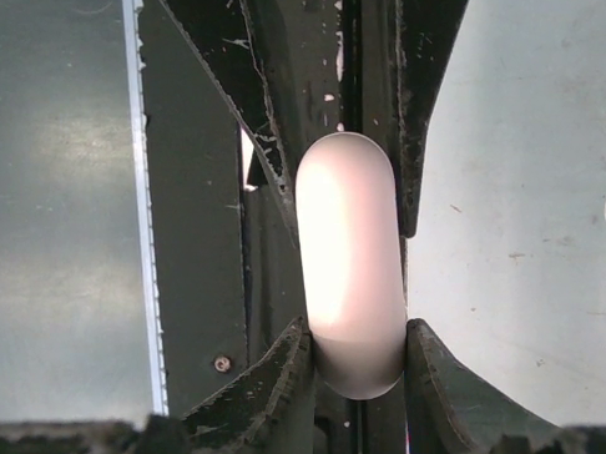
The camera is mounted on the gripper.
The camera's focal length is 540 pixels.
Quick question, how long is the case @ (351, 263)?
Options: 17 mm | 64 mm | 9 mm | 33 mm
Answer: 64 mm
